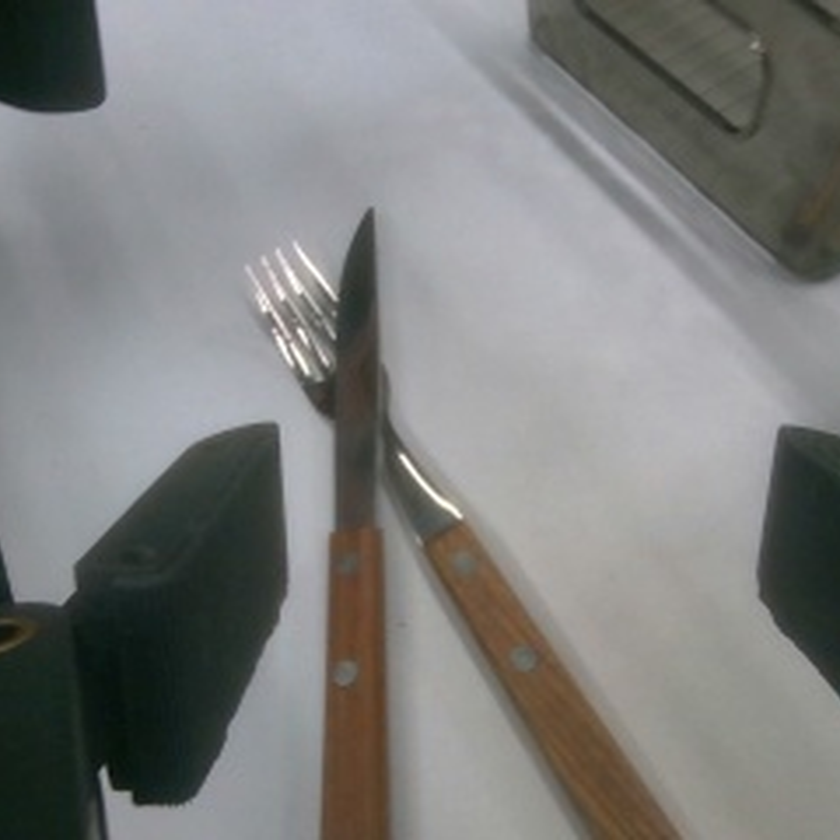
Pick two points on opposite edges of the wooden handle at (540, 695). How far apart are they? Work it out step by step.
Real span: about 1.3 cm
Edge pixels: (520, 709), (570, 676)
Span in the image = sqrt((570 - 520)^2 + (709 - 676)^2) = 60 px
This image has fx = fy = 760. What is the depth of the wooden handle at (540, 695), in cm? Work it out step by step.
Depth = focal length * real span / span in the image = 760 * 1.3 / 60 = 16.5 cm
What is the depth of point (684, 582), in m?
0.190
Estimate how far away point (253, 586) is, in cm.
8.6
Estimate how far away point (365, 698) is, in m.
0.175
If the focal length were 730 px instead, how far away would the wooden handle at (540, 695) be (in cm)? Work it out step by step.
Depth = focal length * real span / span in the image = 730 * 1.3 / 60 = 15.8 cm
